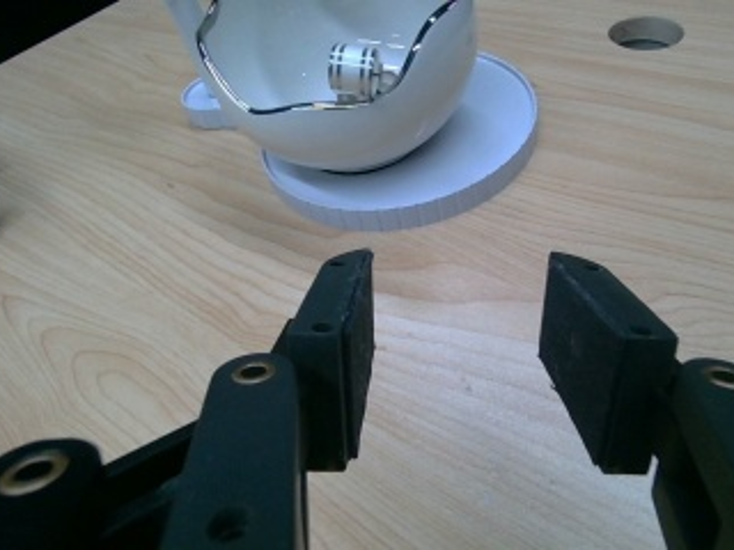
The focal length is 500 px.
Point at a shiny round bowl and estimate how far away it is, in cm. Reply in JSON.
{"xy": [336, 74], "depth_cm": 19.8}
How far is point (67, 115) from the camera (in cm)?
39.8
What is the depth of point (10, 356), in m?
0.245
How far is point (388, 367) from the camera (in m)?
0.209
